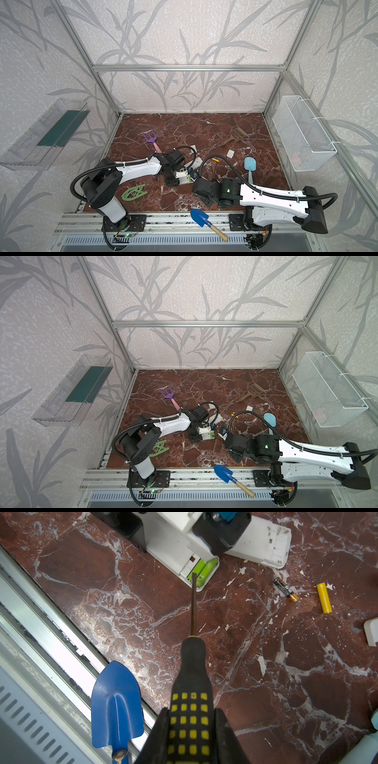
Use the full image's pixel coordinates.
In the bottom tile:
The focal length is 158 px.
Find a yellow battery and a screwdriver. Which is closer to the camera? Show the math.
Yellow battery: pixel (324, 600), depth ≈ 23.5 cm
Screwdriver: pixel (191, 697), depth ≈ 7.4 cm
Compare the depths: 7.4 < 23.5
Answer: screwdriver
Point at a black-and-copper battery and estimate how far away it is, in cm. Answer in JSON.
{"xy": [286, 593], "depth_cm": 23.1}
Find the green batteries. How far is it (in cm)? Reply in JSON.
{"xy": [203, 570], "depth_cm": 20.9}
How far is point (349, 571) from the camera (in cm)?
25.0
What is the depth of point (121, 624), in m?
0.214
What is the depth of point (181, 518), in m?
0.121
